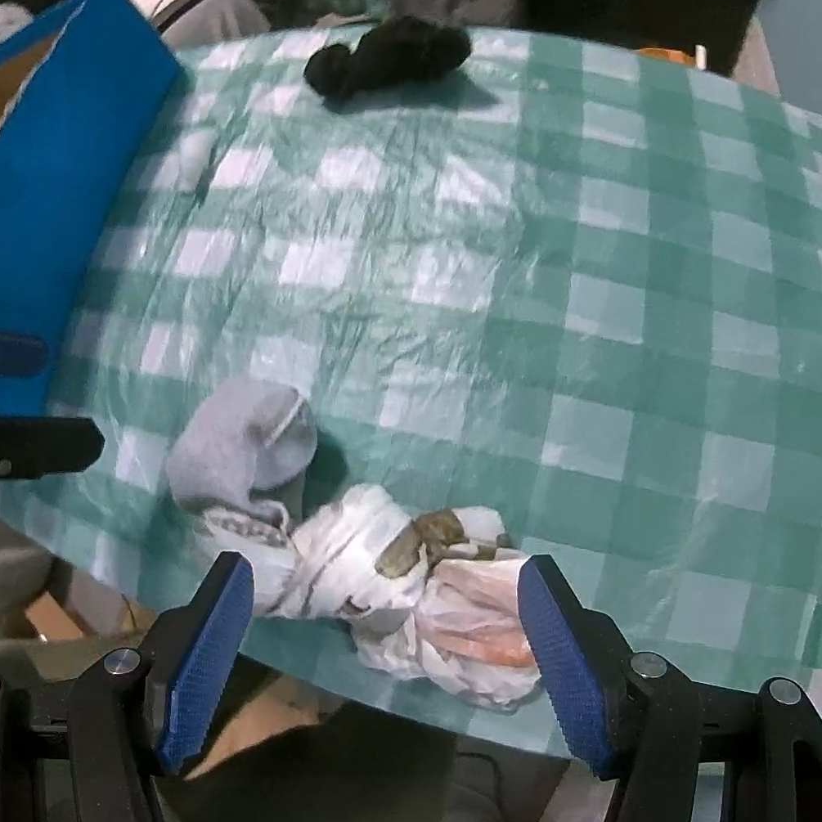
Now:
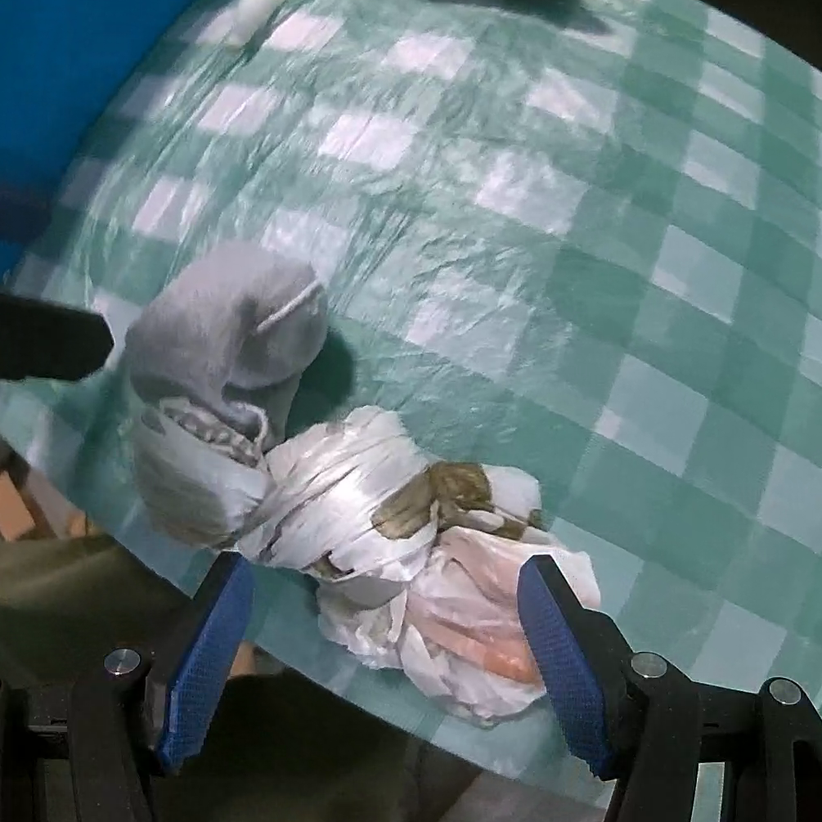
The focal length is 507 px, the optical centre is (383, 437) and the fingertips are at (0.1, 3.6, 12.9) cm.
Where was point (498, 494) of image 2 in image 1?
[469, 529]
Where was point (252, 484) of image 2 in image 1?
[285, 560]
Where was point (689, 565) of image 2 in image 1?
[646, 550]
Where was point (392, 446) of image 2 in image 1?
[381, 511]
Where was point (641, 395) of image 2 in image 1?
[576, 424]
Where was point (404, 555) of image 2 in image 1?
[405, 588]
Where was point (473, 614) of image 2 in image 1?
[467, 621]
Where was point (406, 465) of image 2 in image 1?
[395, 523]
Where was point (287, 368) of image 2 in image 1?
[293, 468]
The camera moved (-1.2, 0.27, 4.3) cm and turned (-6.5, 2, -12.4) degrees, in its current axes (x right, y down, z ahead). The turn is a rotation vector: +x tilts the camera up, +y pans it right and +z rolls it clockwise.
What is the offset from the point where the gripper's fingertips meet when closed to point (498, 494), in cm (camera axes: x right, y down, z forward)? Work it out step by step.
Match in image 1: (469, 529)
Lens distortion: small
Without the rotation = (469, 529) rotated by (6.5, -2, 12.4) degrees = (435, 485)
Shift in x = 435 - 498 = -63 px
Pixels from centre = 435 - 383 = 52 px
Depth = (focal length * move right - pixels from centre * move ahead) / shift = (507 * (-1.2) - 52 * 4.3) / (-63) = (-608.4 - 223.6) / (-63) = -832 / (-63) = 13.2 cm
Right of the camera = (x - centre x) * depth / focal length = (498 - 383) * 13.2 / 507 = 3.0 cm
Down from the camera = (y - centre y) * depth / focal length = (494 - 437) * 13.2 / 507 = 1.5 cm
From the fingertips = (right, down, depth) - fingertips = (3.0, 1.5, 13.2) - (0.1, 3.6, 12.9) = (2.9, -2.1, 0.3) cm
Between the fingers? no
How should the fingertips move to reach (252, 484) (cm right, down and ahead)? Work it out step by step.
Match in image 1: (285, 560)
Lens distortion: small
Without the rotation = (285, 560) rotated by (6.5, -2, 12.4) degrees = (251, 476)
Shift in y = 476 - 484 = -8 px, too small to triangulate
Depth: about 12.5 cm
Right of the camera = (x - centre x) * depth / focal length = (252 - 383) * 12.5 / 507 = -3.2 cm
Down from the camera = (y - centre y) * depth / focal length = (484 - 437) * 12.5 / 507 = 1.2 cm
From the fingertips = (right, down, depth) - fingertips = (-3.2, 1.2, 12.5) - (0.1, 3.6, 12.9) = (-3.3, -2.4, -0.4) cm
Between the fingers? no
